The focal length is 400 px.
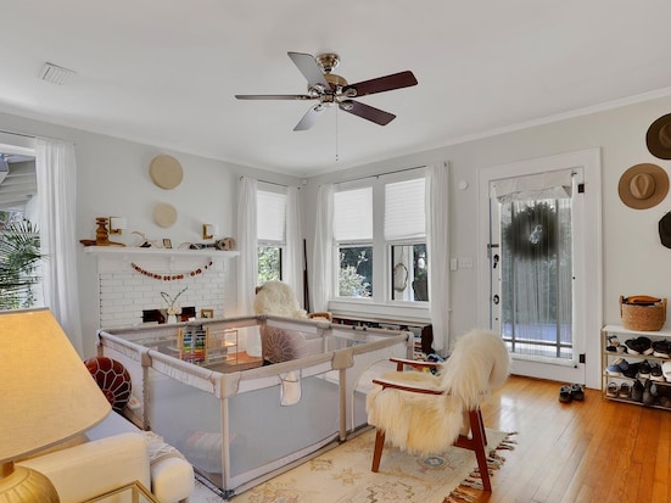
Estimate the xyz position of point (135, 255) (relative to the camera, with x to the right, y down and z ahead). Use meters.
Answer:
(-2.27, 0.04, 4.50)

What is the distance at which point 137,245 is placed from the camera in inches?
179

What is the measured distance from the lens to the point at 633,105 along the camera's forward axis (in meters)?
3.70

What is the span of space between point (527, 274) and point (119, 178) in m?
4.63

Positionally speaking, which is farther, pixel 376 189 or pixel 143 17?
pixel 376 189

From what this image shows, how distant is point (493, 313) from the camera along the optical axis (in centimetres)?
455

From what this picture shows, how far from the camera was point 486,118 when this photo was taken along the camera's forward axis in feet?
13.7

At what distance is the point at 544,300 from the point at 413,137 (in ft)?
7.61

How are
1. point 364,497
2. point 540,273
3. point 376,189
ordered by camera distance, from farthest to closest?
point 376,189 > point 540,273 > point 364,497

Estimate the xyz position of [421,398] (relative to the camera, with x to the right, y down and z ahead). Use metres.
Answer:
(0.49, 0.83, 2.28)

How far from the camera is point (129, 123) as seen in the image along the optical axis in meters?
4.15

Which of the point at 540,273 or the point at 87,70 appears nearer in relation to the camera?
the point at 87,70

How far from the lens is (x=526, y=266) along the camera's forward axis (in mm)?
4382

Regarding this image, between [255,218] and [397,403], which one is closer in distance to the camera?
[397,403]

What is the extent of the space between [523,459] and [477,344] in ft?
3.12

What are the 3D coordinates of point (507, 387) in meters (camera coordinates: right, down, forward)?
(1.69, 1.35, 4.00)

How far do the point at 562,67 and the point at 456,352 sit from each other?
2386 mm

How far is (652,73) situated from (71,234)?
212 inches

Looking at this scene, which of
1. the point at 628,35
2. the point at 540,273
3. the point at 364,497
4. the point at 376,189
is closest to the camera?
the point at 364,497

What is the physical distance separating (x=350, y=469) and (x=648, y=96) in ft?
13.0

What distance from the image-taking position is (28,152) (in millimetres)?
3907

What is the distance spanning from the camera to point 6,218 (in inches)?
151

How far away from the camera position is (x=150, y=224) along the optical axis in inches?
185
